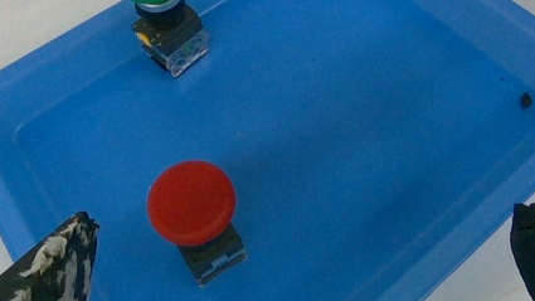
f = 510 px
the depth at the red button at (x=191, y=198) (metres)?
The camera is separated from the red button at (x=191, y=198) by 0.217 metres.

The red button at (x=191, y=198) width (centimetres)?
The width of the red button at (x=191, y=198) is 3.7 centimetres.

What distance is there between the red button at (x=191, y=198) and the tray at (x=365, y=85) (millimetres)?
In the real scene, the red button at (x=191, y=198) and the tray at (x=365, y=85) are separated by 160 millimetres, point to point.

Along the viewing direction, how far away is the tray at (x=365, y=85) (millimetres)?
The depth of the tray at (x=365, y=85) is 331 millimetres.

